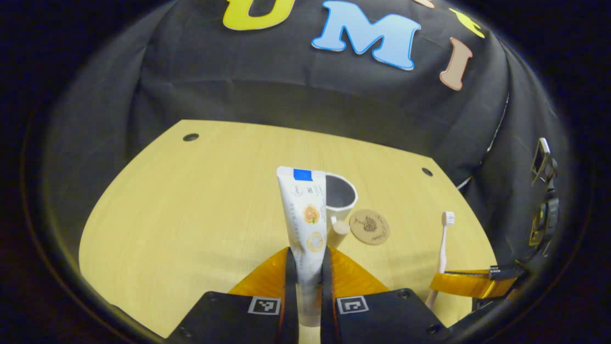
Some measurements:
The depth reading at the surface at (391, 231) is 13.1 inches.
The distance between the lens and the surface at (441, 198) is 18.4 inches.
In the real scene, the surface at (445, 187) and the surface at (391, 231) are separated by 16.2 inches, point to point.
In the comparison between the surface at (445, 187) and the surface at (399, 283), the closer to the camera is the surface at (399, 283).
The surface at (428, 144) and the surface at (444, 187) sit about 9.1 inches from each other.
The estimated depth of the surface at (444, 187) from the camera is 20.4 inches.
